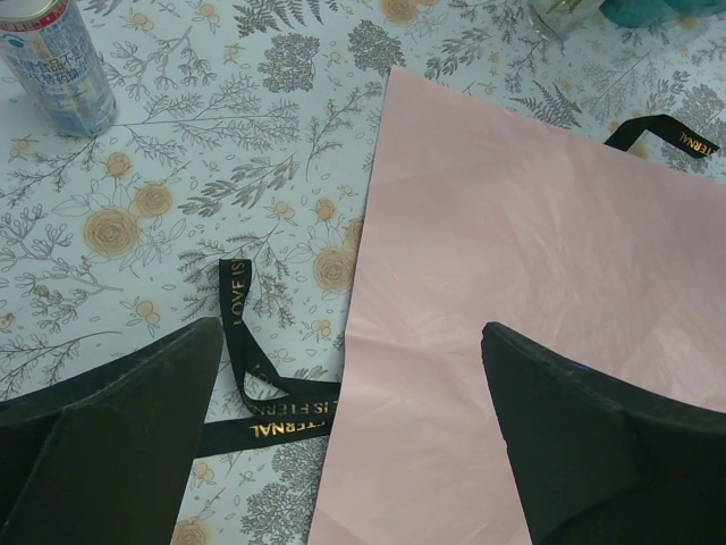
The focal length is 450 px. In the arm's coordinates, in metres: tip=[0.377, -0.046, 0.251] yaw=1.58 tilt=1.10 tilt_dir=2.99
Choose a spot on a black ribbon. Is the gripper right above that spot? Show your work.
Black ribbon: at (298, 414)
Spot straight below the gripper: (269, 352)
Error right in the picture ≈ 0.022 m
Error up in the picture ≈ -0.047 m
Picture right, in the arm's axes = (cos(yaw), sin(yaw)) = (cos(1.58), sin(1.58)) = (-0.009, 1.000)
Picture up, in the arm's axes = (-sin(yaw), cos(yaw)) = (-1.000, -0.009)
Move = error right * picture right + error up * picture up = 0.022 * (-0.009, 1.000) + (-0.047) * (-1.000, -0.009) = (0.047, 0.022) m
New position = tip + move = (0.377, -0.046) + (0.047, 0.022) = (0.424, -0.024) m
Distance to move = sqrt(0.047^2 + 0.022^2) = 0.052 m
Lined up (within 0.02 m)? 0.052 >= 0.02, so no
